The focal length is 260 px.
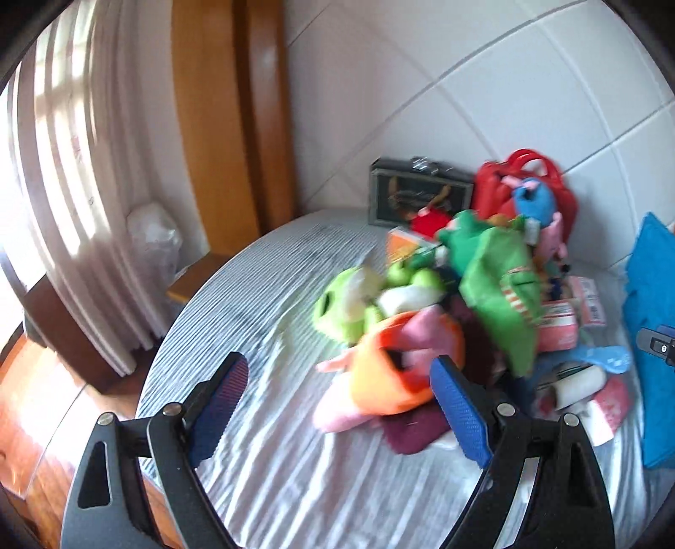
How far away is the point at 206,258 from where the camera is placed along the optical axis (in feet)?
3.323

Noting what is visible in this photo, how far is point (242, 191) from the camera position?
767 millimetres

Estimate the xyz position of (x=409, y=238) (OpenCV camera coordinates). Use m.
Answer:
(0.117, -0.075, 0.401)

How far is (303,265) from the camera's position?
0.595m

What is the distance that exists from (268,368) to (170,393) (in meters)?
0.181

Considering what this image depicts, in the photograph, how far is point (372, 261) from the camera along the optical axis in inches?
23.54

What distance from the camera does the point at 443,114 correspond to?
549 millimetres

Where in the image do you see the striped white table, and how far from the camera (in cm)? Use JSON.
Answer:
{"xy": [262, 304], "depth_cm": 50.2}

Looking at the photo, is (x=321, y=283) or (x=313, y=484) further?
(x=321, y=283)

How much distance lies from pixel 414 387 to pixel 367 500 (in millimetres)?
182

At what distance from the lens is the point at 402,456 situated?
0.270 meters

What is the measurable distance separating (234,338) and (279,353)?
9.4 centimetres

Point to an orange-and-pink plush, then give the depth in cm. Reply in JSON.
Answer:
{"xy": [396, 367], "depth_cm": 19.0}

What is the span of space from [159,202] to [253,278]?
1065 millimetres

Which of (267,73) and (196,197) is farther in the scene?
(196,197)

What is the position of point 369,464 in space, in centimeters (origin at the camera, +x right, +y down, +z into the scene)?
(4.1, 22.3, 26.5)

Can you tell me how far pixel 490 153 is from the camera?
56.0 centimetres

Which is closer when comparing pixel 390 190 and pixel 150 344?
pixel 390 190

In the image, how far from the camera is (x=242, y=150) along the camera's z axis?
0.669 m
